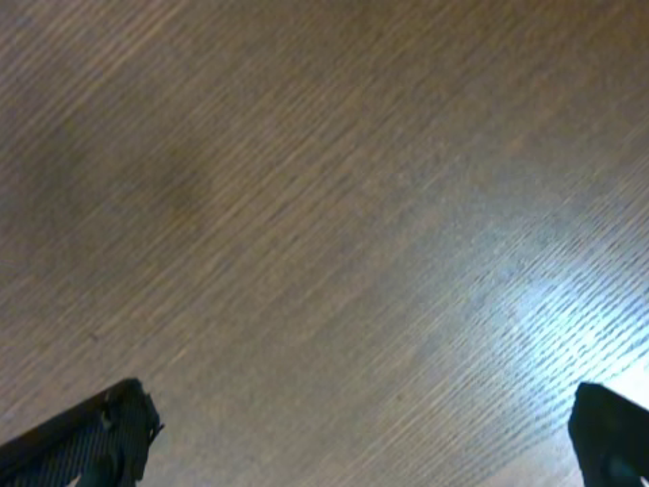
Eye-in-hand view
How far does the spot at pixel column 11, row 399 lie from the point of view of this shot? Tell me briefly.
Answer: Approximately 200 millimeters.
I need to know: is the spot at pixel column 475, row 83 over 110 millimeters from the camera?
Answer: yes
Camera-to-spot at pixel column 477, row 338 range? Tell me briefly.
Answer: Roughly 208 millimeters.
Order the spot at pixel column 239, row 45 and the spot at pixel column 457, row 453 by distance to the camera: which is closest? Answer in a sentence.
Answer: The closer one is the spot at pixel column 239, row 45.
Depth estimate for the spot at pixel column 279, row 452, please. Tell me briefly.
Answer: Somewhere near 210 millimeters.
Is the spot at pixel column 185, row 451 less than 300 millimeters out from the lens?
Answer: yes
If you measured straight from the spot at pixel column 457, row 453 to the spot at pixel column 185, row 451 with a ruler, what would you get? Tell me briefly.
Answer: My estimate is 131 millimeters.
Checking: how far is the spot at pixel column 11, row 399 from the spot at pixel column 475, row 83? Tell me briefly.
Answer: Close to 247 millimeters.
